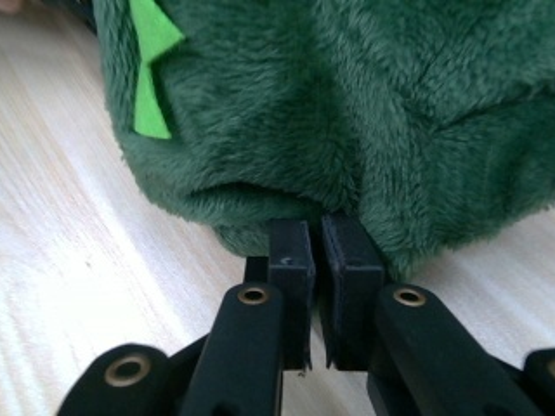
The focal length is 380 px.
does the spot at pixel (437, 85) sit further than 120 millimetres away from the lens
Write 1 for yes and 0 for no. 0
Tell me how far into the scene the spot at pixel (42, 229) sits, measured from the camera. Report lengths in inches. About 5.3 inches
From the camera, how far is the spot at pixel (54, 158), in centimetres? About 14.7 centimetres
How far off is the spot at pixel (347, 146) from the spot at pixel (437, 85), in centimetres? About 2.2 centimetres
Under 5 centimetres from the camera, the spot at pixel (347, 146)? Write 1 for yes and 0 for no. 0
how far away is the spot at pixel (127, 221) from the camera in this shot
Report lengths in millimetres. About 132 millimetres
